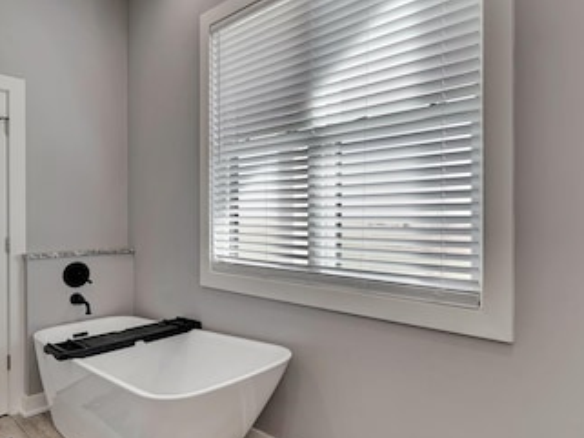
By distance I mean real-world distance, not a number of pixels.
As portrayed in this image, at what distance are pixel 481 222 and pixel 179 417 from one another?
1282mm

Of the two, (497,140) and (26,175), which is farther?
(26,175)

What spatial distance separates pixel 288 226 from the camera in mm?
2092

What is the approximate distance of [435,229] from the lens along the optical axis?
1.59 m

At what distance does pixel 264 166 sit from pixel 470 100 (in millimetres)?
1041

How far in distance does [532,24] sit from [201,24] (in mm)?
1783

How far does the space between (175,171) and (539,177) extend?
6.65 feet

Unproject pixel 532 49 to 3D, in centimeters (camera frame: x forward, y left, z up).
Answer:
(138, -75, 53)

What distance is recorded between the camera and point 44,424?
8.11ft

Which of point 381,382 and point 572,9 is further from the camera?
point 381,382

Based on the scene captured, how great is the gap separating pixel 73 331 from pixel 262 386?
1432mm

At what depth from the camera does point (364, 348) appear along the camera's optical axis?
1765mm

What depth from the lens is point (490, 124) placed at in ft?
4.72

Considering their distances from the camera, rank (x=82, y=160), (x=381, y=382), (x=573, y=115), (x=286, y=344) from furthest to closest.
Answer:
(x=82, y=160) → (x=286, y=344) → (x=381, y=382) → (x=573, y=115)

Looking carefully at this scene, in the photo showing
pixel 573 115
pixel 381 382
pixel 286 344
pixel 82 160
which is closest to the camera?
pixel 573 115

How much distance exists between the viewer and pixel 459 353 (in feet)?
4.98

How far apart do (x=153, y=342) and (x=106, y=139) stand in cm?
154

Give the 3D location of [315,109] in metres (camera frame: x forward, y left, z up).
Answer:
(1.98, -0.10, 0.51)

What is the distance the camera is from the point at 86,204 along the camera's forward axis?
2.89m

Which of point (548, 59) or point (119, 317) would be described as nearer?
point (548, 59)

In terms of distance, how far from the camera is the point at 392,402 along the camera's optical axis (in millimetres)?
1687

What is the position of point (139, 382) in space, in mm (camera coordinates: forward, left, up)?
(2254, 834, -890)

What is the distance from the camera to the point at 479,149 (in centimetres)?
149
